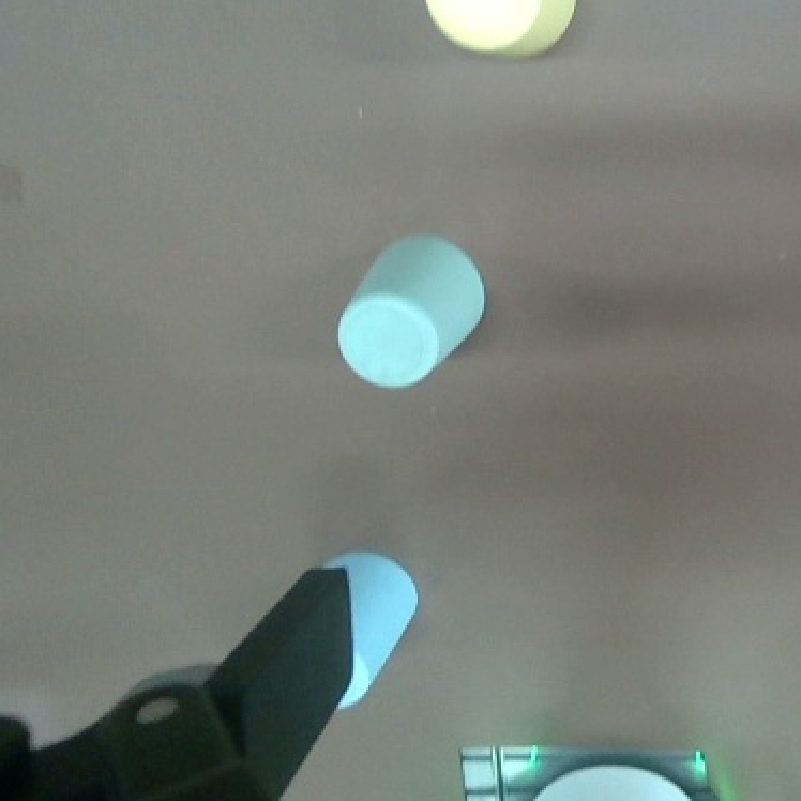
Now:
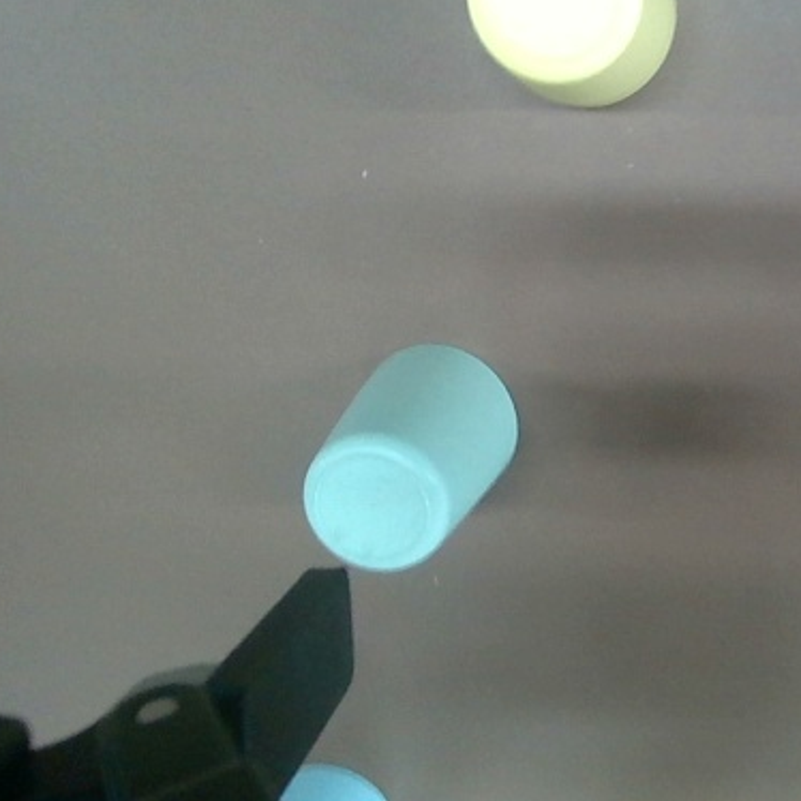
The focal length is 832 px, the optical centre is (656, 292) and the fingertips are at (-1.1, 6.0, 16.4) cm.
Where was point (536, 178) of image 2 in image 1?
[485, 111]
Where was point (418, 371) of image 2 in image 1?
[413, 253]
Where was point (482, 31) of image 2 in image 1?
[435, 12]
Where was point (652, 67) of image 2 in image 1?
[560, 28]
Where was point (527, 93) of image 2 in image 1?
[471, 52]
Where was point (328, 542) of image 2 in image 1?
[355, 367]
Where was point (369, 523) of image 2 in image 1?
[384, 354]
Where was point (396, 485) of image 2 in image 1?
[402, 328]
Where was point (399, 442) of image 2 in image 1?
[404, 299]
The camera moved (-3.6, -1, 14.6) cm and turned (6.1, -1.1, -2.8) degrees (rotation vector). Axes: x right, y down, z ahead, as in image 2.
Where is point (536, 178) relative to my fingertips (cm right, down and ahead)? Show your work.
In image 1: (485, 111)
Lens distortion: small
Corrected for the turn = (485, 111) rotated by (-6.1, 1.1, 2.8) degrees = (511, 195)
Disparity in x = 511 - 536 = -25 px
Pixels from centre = 511 - 656 = -145 px
Depth = (focal length × move right - pixels from centre × move ahead) / disparity = (832 × (-3.6) - (-145) × 14.6) / (-25) = (-2995.2 - (-2117)) / (-25) = -878.2 / (-25) = 35.1 cm
Right of the camera = (x - centre x) × depth / focal length = (536 - 656) × 35.1 / 832 = -5.1 cm
Down from the camera = (y - centre y) × depth / focal length = (178 - 292) × 35.1 / 832 = -4.8 cm
From the fingertips = (right, down, depth) - fingertips = (-5.1, -4.8, 35.1) - (-1.1, 6.0, 16.4) = (-4.0, -10.8, 18.7) cm
Between the fingers? no
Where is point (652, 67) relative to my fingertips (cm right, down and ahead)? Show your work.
In image 1: (560, 28)
Lens distortion: small
Corrected for the turn = (560, 28) rotated by (-6.1, 1.1, 2.8) degrees = (589, 119)
Disparity in x = 589 - 652 = -63 px
Pixels from centre = 589 - 656 = -67 px
Depth = (focal length × move right - pixels from centre × move ahead) / disparity = (832 × (-3.6) - (-67) × 14.6) / (-63) = (-2995.2 - (-978.2)) / (-63) = -2017 / (-63) = 32.0 cm
Right of the camera = (x - centre x) × depth / focal length = (652 - 656) × 32.0 / 832 = -0.2 cm
Down from the camera = (y - centre y) × depth / focal length = (67 - 292) × 32.0 / 832 = -8.7 cm
From the fingertips = (right, down, depth) - fingertips = (-0.2, -8.7, 32.0) - (-1.1, 6.0, 16.4) = (0.9, -14.7, 15.6) cm
Between the fingers? no
